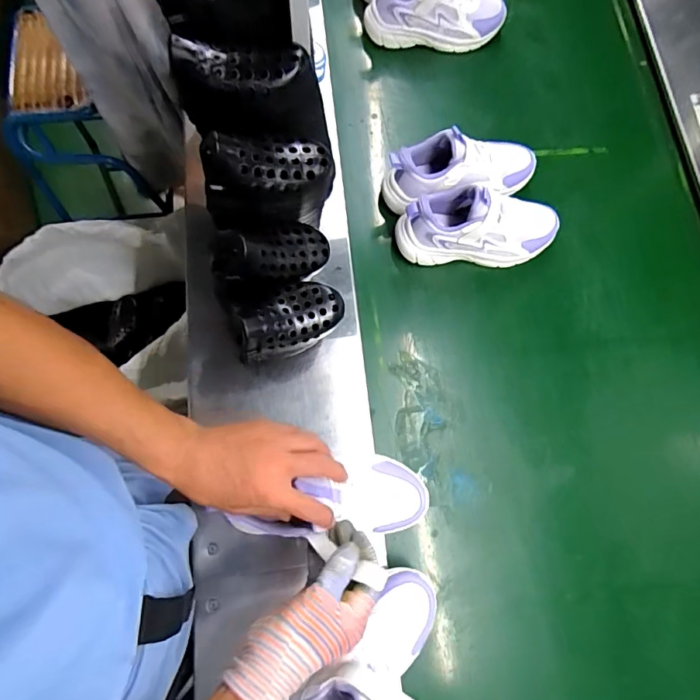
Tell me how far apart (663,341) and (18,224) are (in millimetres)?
1528

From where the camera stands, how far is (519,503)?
0.63 m

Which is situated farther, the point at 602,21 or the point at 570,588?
the point at 602,21

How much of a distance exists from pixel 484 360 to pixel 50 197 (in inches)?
44.75

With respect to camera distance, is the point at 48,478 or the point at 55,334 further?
the point at 55,334

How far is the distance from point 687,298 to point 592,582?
443 mm

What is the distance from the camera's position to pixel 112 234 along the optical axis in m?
1.07

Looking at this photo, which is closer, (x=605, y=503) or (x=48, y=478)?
(x=48, y=478)

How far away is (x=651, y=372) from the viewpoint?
2.183 feet

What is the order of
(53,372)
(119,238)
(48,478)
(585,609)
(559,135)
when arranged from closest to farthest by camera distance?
1. (48,478)
2. (53,372)
3. (585,609)
4. (559,135)
5. (119,238)

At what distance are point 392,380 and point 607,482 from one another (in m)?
0.32

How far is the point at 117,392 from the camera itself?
385mm

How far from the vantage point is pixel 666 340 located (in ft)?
2.23

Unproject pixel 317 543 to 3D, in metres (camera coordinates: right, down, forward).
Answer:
(-0.034, 0.200, 0.474)

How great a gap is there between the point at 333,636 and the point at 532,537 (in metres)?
0.34

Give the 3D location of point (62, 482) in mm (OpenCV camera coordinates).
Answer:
(-194, 89, 309)

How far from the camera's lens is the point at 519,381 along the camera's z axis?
0.67 m

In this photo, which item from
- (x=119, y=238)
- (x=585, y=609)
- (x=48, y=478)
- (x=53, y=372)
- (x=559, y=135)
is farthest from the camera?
(x=119, y=238)

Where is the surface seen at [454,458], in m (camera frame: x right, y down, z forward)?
(0.144, 0.149, 0.635)

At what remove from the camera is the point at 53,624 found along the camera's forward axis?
26.3 cm

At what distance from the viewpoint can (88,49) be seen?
817 millimetres

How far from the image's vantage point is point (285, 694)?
14.26 inches

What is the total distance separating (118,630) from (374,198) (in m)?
0.68
